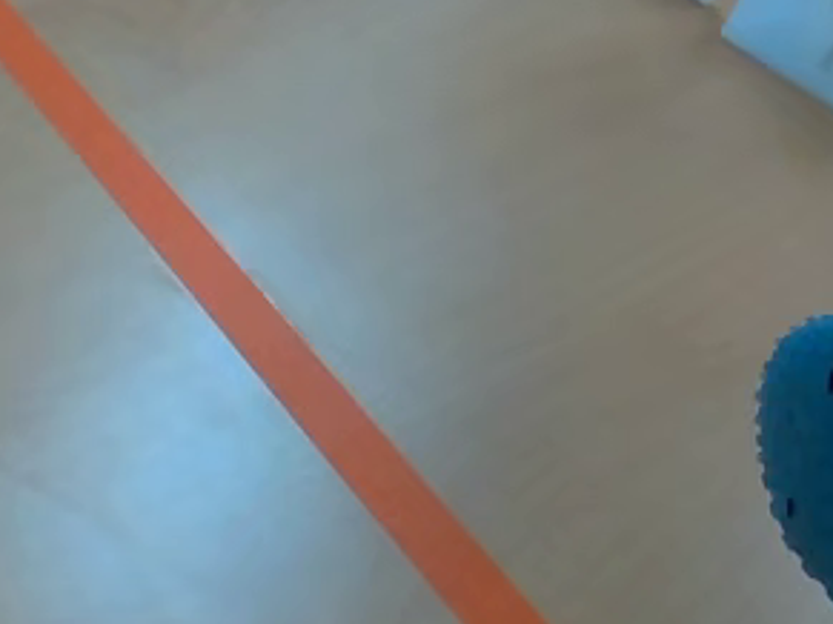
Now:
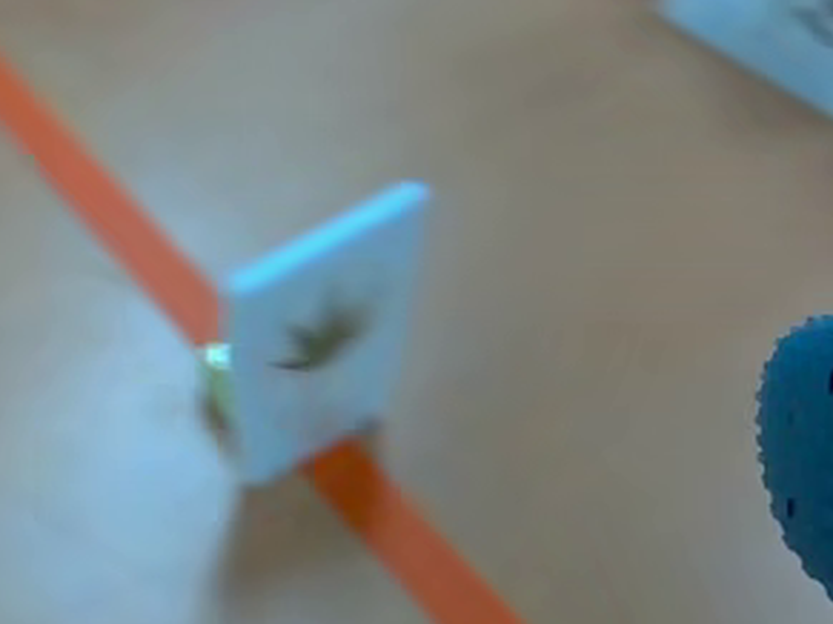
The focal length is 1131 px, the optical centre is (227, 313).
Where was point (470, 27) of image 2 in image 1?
[527, 42]
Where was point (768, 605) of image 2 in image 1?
out of view
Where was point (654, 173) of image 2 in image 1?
[710, 195]
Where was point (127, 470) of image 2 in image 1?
[170, 475]
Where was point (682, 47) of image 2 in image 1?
[742, 69]
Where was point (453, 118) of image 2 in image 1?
[507, 134]
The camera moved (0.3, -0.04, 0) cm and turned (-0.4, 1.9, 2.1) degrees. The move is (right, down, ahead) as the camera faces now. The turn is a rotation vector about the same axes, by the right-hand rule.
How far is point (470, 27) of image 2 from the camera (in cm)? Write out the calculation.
In image 1: (527, 42)
Lens distortion: small
Without the rotation = (527, 42) rotated by (0.4, -1.9, -2.1) degrees = (478, 26)
Disparity in x = 478 - 470 = 8 px, too small to triangulate
Depth ~ 44.2 cm
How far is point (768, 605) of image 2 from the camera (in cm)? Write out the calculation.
In image 1: out of view, so can't triangulate
Depth ~ 30.9 cm
